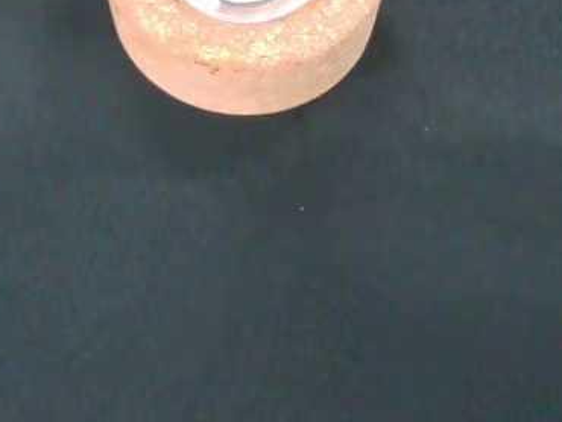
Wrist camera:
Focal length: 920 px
Where along the depth axis is the spot at pixel [143, 37], counting from the camera? Report lengths in millimetres. Roughly is fine. Leave out the unit.
240

The spot at pixel [199, 146] and the spot at pixel [201, 217]: distance? Report lengths in millimetres. Roughly is fine. Leave out the unit.
21

How far away from the viewer does the spot at pixel [424, 107] sit? Report lengths in millimetres. Roughly is fine. Leave out the unit.
267

Estimate the camera's range to the spot at pixel [199, 146]. Report lengths in millimetres. Roughly is fine. Leave out the unit.
259

What is the distance between the camera and the spot at pixel [313, 351]? Report lengths in millimetres. Roughly is fine. Leave out the unit.
243

Calculate the distance from the spot at pixel [424, 107] to the spot at pixel [298, 119]. Report lengths in millimetres. Roughly is fine. Leave out the unit.
37

How far is the spot at pixel [298, 119] from me, looking through this camera? Report lengths in millimetres. Roughly is fine. Leave out the unit.
263

